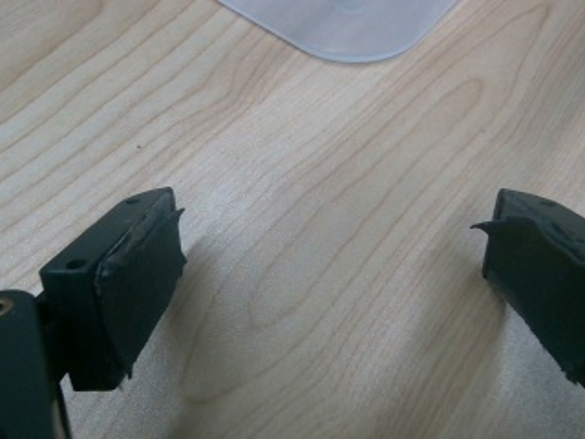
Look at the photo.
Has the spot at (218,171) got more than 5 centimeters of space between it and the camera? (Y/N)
Y

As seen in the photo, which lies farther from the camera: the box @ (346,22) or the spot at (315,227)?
the box @ (346,22)

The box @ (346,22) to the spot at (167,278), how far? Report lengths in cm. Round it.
11 centimeters

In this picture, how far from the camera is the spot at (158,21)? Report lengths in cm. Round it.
14 centimeters

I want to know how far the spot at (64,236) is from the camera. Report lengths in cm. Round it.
11 centimeters

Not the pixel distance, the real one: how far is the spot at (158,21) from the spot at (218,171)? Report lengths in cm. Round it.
7 centimeters

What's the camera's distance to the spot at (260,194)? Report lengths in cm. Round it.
11 centimeters

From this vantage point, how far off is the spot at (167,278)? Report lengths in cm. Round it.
9 centimeters

